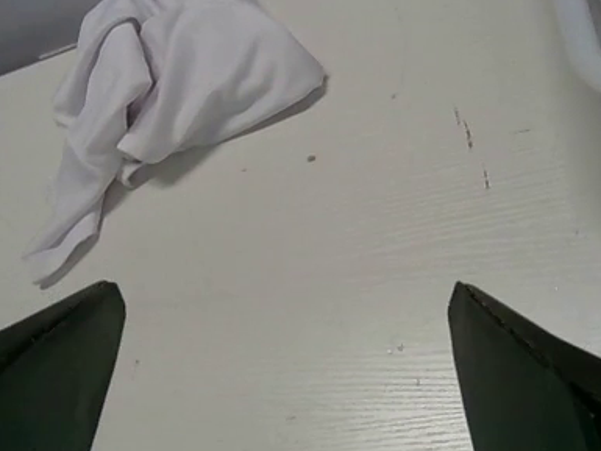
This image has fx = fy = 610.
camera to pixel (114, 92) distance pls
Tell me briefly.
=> Pixel (114, 92) sits 0.471 m from the camera.
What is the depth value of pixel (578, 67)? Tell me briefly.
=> In this image, the depth of pixel (578, 67) is roughly 0.258 m.
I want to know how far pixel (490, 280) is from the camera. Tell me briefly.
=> From the lens, pixel (490, 280) is about 0.337 m away.
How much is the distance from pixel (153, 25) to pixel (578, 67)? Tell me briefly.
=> The distance separating pixel (153, 25) and pixel (578, 67) is roughly 0.345 m.
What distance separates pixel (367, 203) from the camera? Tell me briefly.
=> The estimated depth of pixel (367, 203) from the camera is 0.397 m.
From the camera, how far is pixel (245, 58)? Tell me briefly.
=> The estimated depth of pixel (245, 58) from the camera is 0.456 m.
